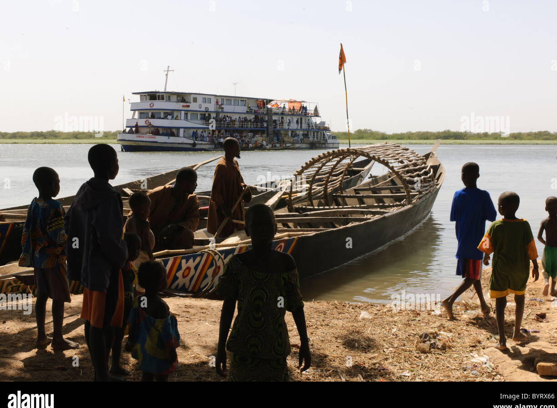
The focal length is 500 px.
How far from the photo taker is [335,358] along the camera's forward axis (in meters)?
3.97

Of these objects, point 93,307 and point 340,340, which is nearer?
point 93,307

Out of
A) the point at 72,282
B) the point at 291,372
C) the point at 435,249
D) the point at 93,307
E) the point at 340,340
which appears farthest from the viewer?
the point at 435,249

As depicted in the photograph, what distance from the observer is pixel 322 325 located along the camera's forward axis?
4.87 meters

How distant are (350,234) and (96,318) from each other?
537 centimetres

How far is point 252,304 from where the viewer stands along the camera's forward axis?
7.67 feet

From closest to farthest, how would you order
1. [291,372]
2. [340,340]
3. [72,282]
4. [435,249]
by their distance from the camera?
[291,372] < [340,340] < [72,282] < [435,249]

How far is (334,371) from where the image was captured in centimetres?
365

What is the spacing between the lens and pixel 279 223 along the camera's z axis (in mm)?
9101

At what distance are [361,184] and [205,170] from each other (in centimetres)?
2085

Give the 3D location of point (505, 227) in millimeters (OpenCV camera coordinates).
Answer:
(1782, 184, 3921)

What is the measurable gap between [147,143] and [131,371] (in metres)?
49.0

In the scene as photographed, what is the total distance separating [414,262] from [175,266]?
5455mm

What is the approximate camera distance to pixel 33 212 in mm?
3776

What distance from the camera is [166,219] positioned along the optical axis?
19.2ft

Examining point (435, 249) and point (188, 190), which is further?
point (435, 249)

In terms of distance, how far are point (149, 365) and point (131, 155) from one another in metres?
46.0

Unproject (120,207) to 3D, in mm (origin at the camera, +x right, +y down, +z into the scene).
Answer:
(-929, 23, 2941)

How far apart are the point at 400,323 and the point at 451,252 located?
5.99 m

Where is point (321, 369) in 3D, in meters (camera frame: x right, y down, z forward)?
(0.32, 1.23, 3.69)

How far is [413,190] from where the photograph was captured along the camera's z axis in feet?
37.5

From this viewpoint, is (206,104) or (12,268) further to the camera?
(206,104)

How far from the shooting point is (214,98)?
171ft
